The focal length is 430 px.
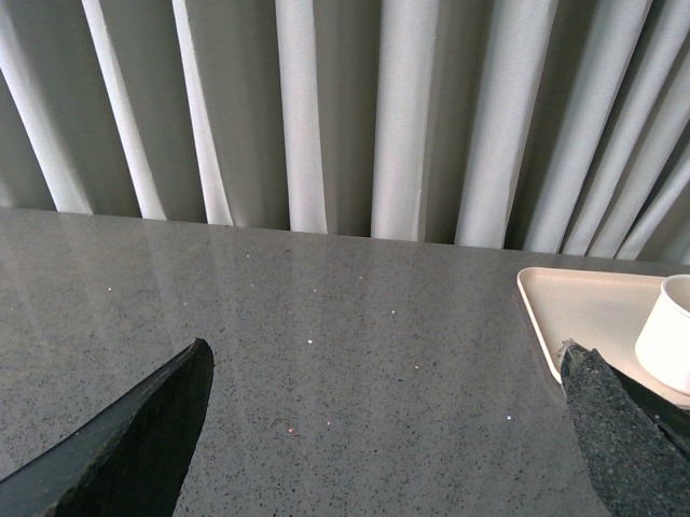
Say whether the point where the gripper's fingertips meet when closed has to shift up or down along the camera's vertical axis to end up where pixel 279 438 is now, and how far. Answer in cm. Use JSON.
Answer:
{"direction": "down", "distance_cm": 12.5}

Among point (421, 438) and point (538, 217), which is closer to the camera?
point (421, 438)

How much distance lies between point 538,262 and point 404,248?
7.62 inches

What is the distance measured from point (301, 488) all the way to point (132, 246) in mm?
471

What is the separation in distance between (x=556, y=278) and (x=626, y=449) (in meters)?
0.554

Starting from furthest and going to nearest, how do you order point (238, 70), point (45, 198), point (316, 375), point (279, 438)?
point (45, 198)
point (238, 70)
point (316, 375)
point (279, 438)

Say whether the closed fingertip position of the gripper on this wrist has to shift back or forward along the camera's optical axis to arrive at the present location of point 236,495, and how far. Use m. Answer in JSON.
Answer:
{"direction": "forward", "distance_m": 0.218}

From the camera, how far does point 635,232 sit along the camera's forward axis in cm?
60.5

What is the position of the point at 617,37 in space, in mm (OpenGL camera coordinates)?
(299, 250, -467)

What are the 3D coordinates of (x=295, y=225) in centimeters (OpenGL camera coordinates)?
(-7.7, 6.3, -68.9)

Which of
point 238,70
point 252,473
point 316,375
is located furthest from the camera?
point 238,70

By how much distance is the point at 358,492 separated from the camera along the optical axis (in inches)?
12.74

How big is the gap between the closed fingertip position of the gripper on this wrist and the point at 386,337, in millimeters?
378

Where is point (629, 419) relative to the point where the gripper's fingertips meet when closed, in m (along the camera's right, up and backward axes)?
(0.042, -0.007, 0.025)

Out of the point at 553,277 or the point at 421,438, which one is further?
the point at 553,277

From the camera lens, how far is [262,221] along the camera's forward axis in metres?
0.721

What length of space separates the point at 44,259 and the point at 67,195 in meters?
0.157

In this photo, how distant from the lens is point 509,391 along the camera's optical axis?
0.411 meters

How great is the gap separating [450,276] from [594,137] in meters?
0.248

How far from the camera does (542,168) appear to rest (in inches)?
23.66

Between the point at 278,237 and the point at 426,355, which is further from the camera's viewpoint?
the point at 278,237

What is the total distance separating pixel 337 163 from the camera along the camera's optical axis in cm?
62.5

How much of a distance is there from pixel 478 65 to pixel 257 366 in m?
0.452

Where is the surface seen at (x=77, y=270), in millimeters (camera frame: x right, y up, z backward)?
(-365, -8, -583)

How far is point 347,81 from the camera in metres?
0.570

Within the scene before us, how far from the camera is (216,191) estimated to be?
25.96 inches

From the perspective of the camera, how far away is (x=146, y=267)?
23.22 inches
